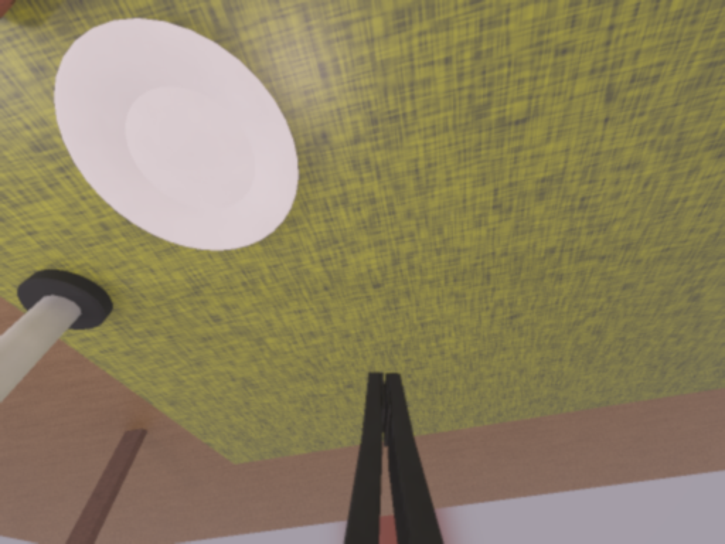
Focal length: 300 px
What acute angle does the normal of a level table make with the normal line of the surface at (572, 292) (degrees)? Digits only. 0
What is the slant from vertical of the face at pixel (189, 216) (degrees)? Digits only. 68
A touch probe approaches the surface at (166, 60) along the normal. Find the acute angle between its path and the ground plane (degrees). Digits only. 72
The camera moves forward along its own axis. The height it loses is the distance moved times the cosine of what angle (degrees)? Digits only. 39
